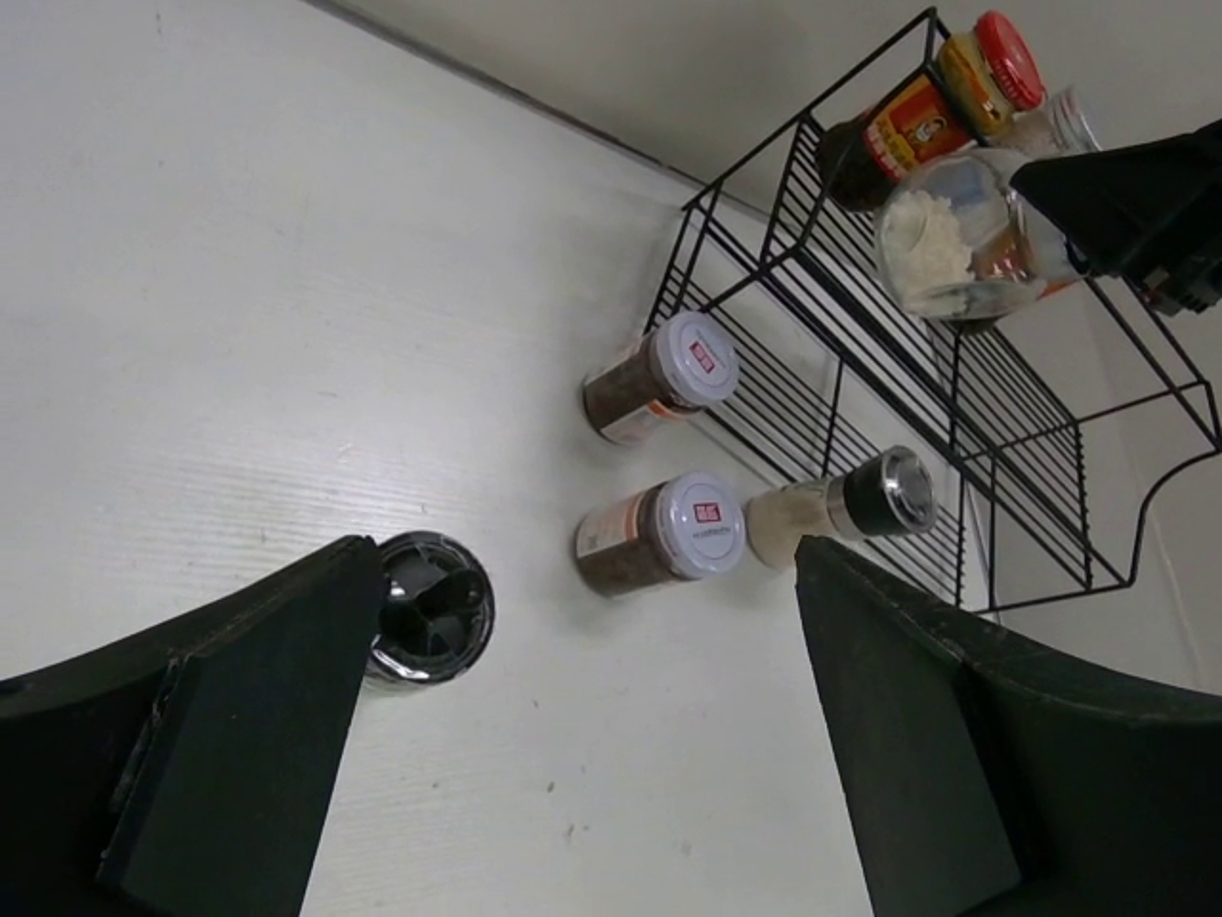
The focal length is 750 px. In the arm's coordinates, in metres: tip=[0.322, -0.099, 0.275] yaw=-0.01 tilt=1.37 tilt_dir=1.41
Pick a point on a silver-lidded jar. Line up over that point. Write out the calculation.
Silver-lidded jar: at (884, 497)
Going straight down, the gripper lands at: (260, 695)
Gap right in the image ≈ 0.334 m
Gap up in the image ≈ 0.138 m
Image right, in the arm's axes = (cos(yaw), sin(yaw)) = (cos(-0.01), sin(-0.01)) = (1.000, -0.010)
Image up, in the arm's axes = (-sin(yaw), cos(yaw)) = (0.010, 1.000)
Move = gap right × image right + gap up × image up = 0.334 × (1.000, -0.010) + 0.138 × (0.010, 1.000) = (0.335, 0.135) m
Goal = tip + move = (0.322, -0.099) + (0.335, 0.135) = (0.657, 0.036) m
Length of the move = √(0.335² + 0.135²) = 0.361 m
Lined up before the move (within 0.02 m)? 0.361 ≥ 0.02, so no
